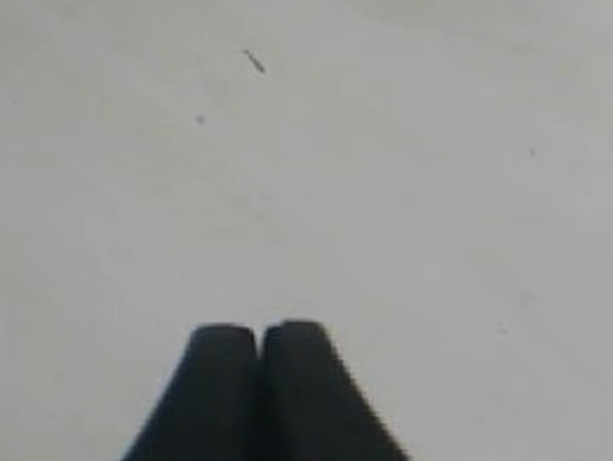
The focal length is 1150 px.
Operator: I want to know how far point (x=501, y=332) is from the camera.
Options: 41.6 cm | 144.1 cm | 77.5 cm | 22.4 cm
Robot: 41.6 cm
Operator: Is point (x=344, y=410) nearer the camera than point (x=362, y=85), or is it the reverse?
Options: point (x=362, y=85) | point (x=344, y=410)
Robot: point (x=344, y=410)
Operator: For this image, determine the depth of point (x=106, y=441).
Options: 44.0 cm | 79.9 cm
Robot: 44.0 cm
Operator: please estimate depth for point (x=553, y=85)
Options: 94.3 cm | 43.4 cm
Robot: 43.4 cm
